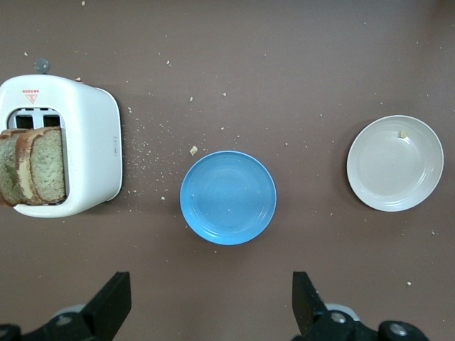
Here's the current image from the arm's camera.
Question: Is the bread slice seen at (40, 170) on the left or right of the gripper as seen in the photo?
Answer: Left.

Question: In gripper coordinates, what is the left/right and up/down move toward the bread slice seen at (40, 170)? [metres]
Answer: 0.252 m to the left and 0.047 m up.

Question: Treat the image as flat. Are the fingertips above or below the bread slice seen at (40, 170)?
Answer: Below.

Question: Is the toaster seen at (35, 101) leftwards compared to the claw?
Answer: Yes.

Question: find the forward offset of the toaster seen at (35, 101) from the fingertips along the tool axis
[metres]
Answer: 0.258 m.

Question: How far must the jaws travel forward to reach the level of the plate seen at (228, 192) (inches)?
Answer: 16.6 in.

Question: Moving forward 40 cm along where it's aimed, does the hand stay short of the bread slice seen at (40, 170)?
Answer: No.

